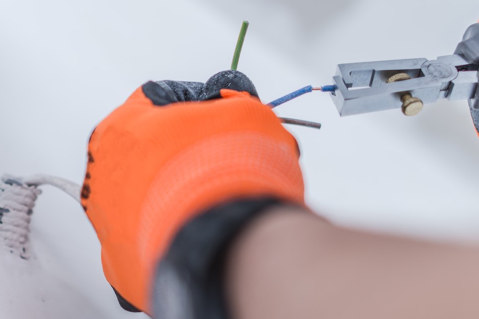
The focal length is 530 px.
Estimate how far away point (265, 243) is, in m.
0.109
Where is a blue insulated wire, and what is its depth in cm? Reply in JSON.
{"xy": [301, 93], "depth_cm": 23.9}
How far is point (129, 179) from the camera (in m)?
0.164
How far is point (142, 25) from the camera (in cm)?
31.4
